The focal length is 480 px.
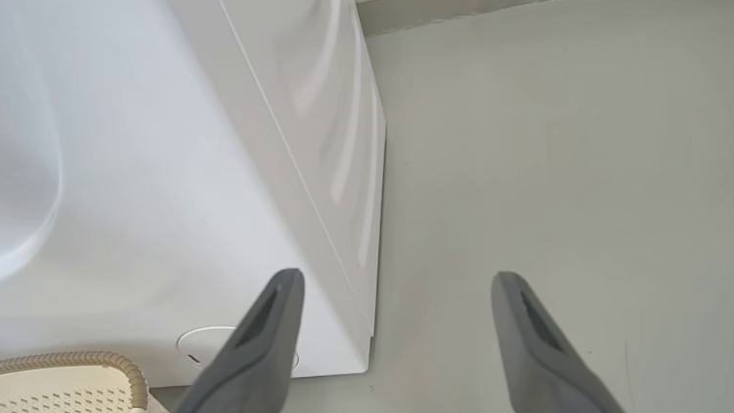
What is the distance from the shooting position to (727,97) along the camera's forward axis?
0.482 m

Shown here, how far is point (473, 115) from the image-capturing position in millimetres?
571

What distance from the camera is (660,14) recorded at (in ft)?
1.949

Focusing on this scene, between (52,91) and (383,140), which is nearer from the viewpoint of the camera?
(52,91)

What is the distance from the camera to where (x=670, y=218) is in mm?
414

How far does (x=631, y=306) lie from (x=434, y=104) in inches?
13.08

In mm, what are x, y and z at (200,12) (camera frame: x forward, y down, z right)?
(195, -79, -67)

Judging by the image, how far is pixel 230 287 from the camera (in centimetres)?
31.6

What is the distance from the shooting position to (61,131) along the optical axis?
22.4 cm

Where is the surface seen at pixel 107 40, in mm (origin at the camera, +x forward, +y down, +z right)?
(186, -65, -100)

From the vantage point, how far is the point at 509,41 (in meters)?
0.645

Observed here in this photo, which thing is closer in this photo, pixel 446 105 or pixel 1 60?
pixel 1 60

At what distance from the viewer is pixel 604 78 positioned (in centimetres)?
54.8

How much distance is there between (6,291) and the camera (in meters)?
0.338

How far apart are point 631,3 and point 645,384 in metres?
0.519

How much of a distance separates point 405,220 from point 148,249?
0.274 meters

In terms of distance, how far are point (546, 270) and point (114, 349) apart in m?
0.375

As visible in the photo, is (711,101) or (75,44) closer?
(75,44)

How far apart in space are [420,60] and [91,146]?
51.7 cm

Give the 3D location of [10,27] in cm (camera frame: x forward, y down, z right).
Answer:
(19.1, -7.2, -14.3)

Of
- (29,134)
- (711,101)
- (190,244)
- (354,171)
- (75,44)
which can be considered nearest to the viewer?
(75,44)

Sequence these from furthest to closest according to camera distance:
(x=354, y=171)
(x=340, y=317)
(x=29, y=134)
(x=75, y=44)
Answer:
(x=354, y=171) > (x=340, y=317) > (x=29, y=134) > (x=75, y=44)

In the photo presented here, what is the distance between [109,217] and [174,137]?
82 mm
